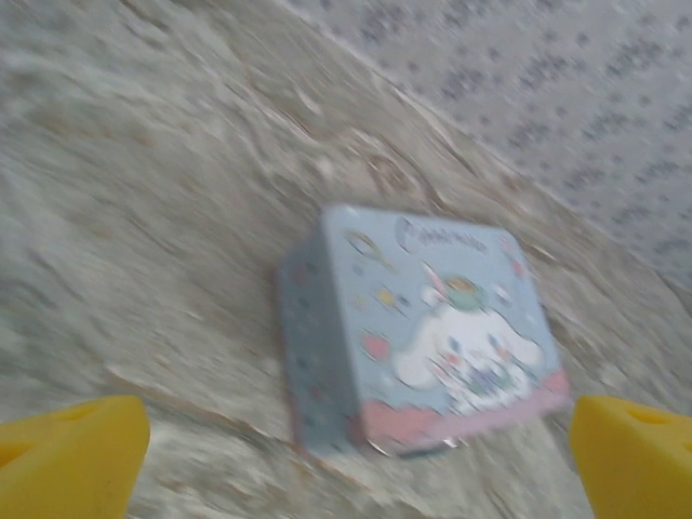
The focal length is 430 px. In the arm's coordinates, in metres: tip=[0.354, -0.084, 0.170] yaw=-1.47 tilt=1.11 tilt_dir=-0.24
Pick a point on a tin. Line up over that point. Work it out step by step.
Tin: at (433, 324)
Spot straight below the gripper: (175, 473)
Error right in the image: about 0.103 m
Error up in the image: about 0.075 m
Image right, in the arm's axes = (cos(yaw), sin(yaw)) = (cos(-1.47), sin(-1.47)) = (0.101, -0.995)
Image up, in the arm's axes = (-sin(yaw), cos(yaw)) = (0.995, 0.101)
Move = error right * image right + error up * image up = 0.103 * (0.101, -0.995) + 0.075 * (0.995, 0.101) = (0.085, -0.095) m
New position = tip + move = (0.354, -0.084) + (0.085, -0.095) = (0.439, -0.179) m
Length of the move = sqrt(0.085^2 + (-0.095)^2) = 0.127 m
Lined up before the move (within 0.02 m)? 0.127 >= 0.02, so no
